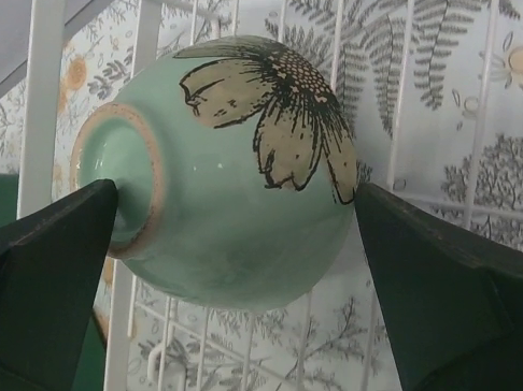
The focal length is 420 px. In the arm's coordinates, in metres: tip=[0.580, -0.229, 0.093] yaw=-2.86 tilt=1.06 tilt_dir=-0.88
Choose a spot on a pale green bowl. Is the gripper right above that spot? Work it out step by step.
Pale green bowl: at (223, 146)
Spot straight below the gripper: (236, 191)
Error right in the picture ≈ 0.014 m (measured in the arm's xy plane; from this camera angle, the point appears left of the landing spot)
Error up in the picture ≈ 0.015 m
Picture right, in the arm's axes = (cos(yaw), sin(yaw)) = (cos(-2.86), sin(-2.86)) = (-0.961, -0.278)
Picture up, in the arm's axes = (-sin(yaw), cos(yaw)) = (0.278, -0.961)
Move = error right × picture right + error up × picture up = 0.014 × (-0.961, -0.278) + 0.015 × (0.278, -0.961) = (-0.009, -0.018) m
Target = tip + move = (0.580, -0.229) + (-0.009, -0.018) = (0.571, -0.247) m
Distance to move = √((-0.009)² + (-0.018)²) = 0.02012 m
Lined up (within 0.02 m)? 0.02012 ≥ 0.02, so no
